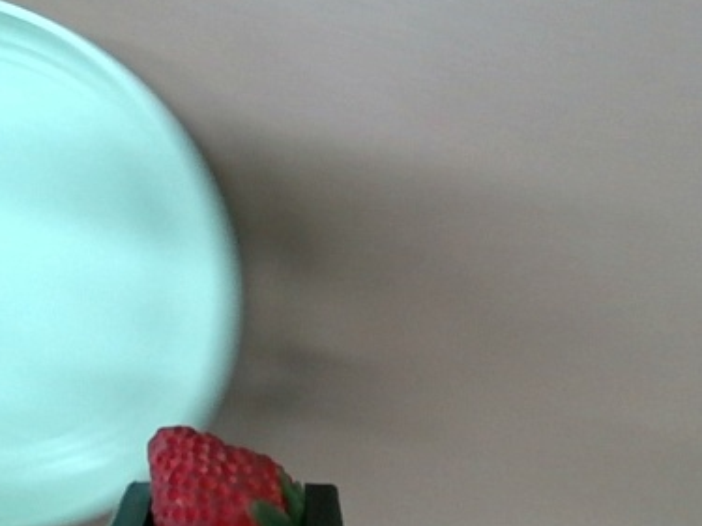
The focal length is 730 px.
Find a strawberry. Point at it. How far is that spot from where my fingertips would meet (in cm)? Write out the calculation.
Where the fingertips would meet: at (229, 525), depth ≈ 16.4 cm
Strawberry: at (225, 500), depth ≈ 13.3 cm
Forward = object depth - fingertip depth = 13.3 - 16.4 = -3.1 cm
Right of the fingertips ≈ 0.1 cm
Down from the fingertips ≈ -1.7 cm
Straight-line distance = sqrt(forward^2 + right^2 + down^2) = sqrt((-3.1)^2 + 0.1^2 + (-1.7)^2) = 3.5 cm
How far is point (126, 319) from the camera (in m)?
0.274
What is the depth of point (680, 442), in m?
0.280
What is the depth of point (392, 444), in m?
0.287
